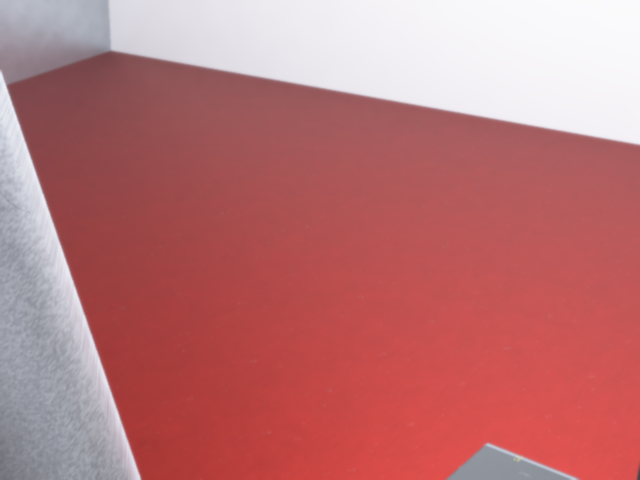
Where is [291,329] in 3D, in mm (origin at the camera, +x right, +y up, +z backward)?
(-59, -184, -2427)

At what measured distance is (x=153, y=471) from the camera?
1956mm

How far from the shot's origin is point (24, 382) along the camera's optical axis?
0.888 ft

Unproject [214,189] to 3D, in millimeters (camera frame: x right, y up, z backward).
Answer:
(-281, 135, -3149)

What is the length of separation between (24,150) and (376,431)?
1.845 m

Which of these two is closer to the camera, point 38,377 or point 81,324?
point 38,377

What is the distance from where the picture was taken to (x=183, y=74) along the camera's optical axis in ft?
13.698

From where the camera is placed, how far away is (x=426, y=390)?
2.215 m

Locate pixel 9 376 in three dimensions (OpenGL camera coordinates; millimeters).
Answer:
(-70, -31, -268)

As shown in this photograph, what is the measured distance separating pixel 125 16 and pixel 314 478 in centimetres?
280.6

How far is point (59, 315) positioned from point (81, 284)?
2365 mm

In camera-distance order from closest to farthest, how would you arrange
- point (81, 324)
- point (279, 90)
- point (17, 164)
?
point (17, 164) → point (81, 324) → point (279, 90)

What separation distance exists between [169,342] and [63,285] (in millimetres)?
2102

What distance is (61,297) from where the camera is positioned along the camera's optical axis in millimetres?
282

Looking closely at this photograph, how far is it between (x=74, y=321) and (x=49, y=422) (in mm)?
26

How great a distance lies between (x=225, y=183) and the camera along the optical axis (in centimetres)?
319.2

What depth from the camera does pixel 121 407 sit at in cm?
213.6

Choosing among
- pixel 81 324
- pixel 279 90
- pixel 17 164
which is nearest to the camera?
pixel 17 164

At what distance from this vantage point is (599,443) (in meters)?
2.063

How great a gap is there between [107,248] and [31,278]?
254.6 centimetres

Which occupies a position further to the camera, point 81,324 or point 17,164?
point 81,324

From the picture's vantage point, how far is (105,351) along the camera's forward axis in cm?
232.5

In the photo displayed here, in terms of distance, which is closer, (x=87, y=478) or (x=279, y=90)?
(x=87, y=478)
